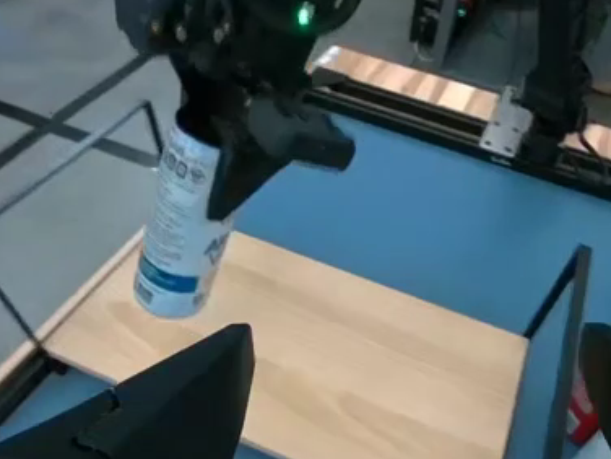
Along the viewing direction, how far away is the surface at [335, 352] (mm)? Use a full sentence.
The surface at [335, 352] is at a depth of 487 mm.

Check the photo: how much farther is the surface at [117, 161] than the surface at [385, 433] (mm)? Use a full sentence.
Measured from the camera, the surface at [117, 161] sits behind the surface at [385, 433] by 1477 mm.

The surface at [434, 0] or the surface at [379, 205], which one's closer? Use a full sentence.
Out of the surface at [379, 205] and the surface at [434, 0], closest to the camera is the surface at [379, 205].

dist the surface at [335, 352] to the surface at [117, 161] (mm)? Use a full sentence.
The real-world distance between the surface at [335, 352] and the surface at [117, 161] is approximately 1604 mm.

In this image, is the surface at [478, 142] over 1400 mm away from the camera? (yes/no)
No.

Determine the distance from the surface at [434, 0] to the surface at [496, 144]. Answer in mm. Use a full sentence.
Measured in 3D, the distance from the surface at [434, 0] to the surface at [496, 144] is 2249 mm.

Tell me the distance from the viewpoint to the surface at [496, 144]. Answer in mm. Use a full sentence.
The depth of the surface at [496, 144] is 776 mm.

